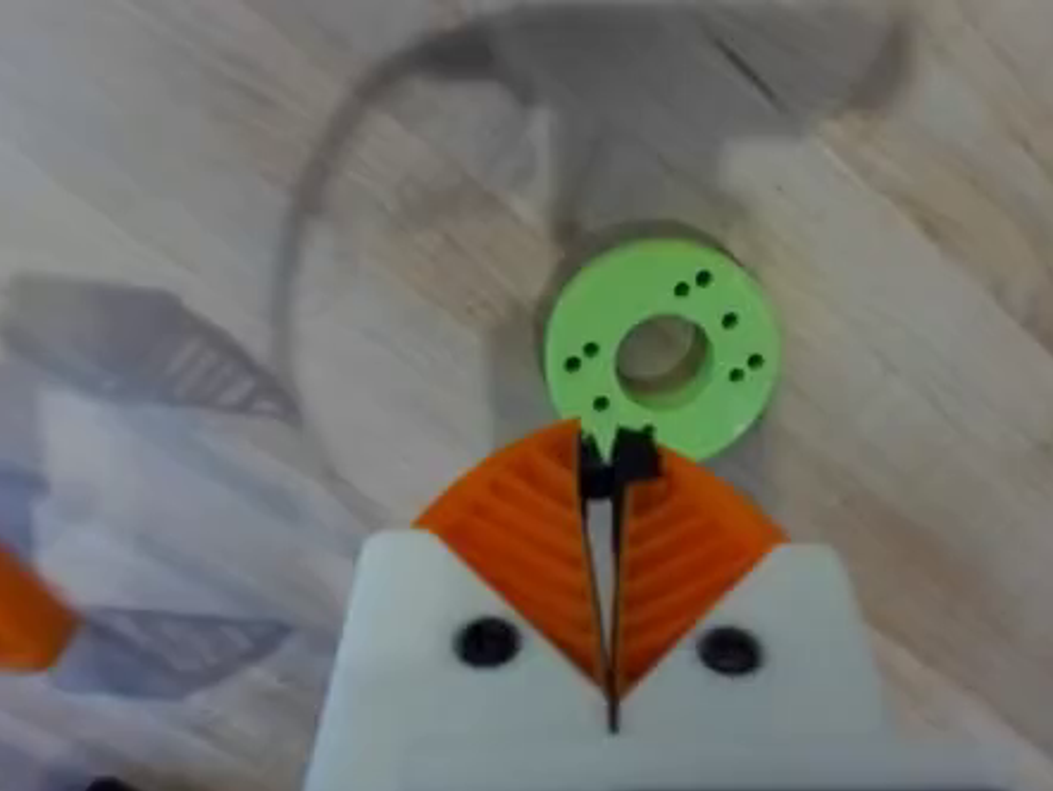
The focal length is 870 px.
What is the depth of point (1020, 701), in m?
0.42
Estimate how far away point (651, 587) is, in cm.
15.9
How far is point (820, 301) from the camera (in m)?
0.34
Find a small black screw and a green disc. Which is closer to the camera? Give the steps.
Small black screw: at (489, 642), depth ≈ 14.4 cm
Green disc: at (658, 277), depth ≈ 31.2 cm
Depths: 14.4 < 31.2
Closer to the camera: small black screw
